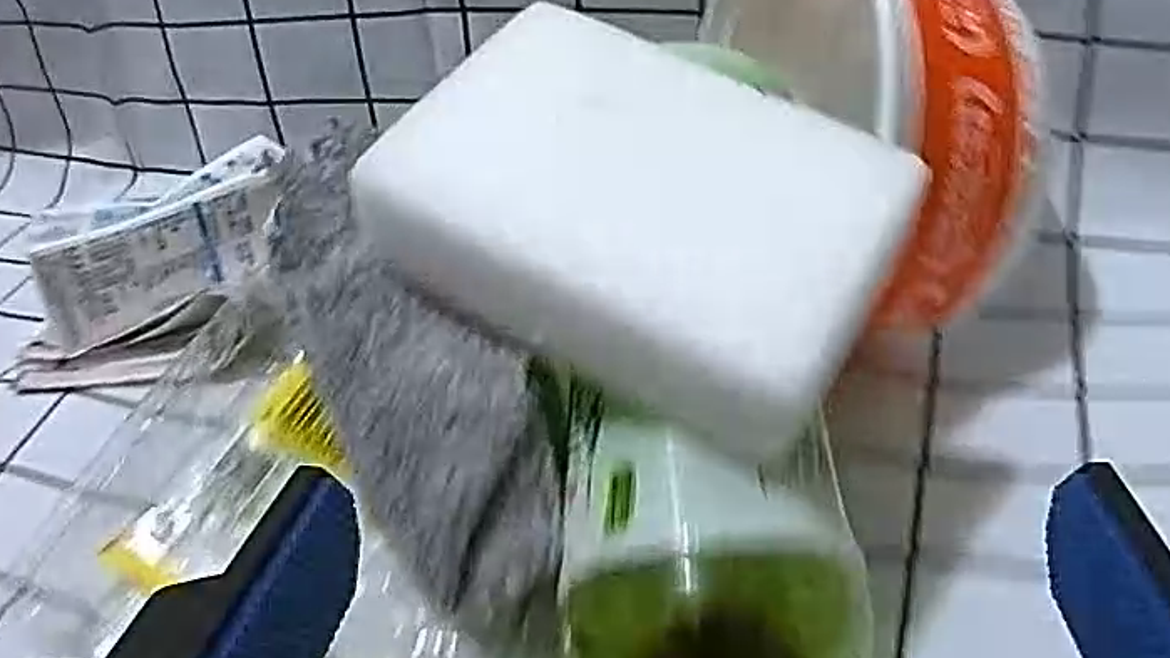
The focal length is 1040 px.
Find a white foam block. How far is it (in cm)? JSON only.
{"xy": [663, 230], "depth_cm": 19.6}
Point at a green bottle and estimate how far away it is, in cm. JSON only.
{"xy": [747, 623], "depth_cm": 21.2}
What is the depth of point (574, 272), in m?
0.192
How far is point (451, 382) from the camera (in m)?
0.210
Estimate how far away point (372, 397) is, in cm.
21.4
